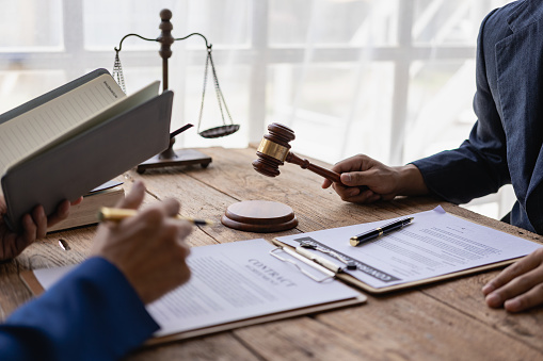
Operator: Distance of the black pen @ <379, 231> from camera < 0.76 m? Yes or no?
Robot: No.
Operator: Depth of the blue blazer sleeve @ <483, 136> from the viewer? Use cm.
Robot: 142.4 cm.
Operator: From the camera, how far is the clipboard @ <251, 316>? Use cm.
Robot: 86.6 cm.
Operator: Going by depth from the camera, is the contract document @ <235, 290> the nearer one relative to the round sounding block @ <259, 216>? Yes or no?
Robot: Yes.
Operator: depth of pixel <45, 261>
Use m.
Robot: 0.998 m.
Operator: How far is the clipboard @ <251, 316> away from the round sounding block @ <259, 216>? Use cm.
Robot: 25.4 cm.
